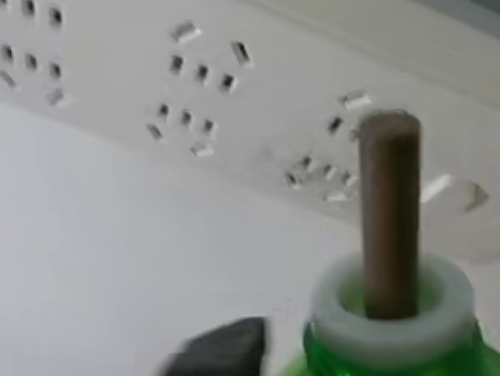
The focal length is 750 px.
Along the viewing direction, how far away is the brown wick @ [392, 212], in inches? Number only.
3.4

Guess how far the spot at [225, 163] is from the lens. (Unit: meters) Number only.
0.218

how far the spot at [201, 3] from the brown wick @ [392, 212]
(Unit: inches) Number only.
3.5

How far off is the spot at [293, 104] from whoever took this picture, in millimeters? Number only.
184

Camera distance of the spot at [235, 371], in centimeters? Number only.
8.1

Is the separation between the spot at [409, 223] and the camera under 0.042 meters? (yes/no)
no

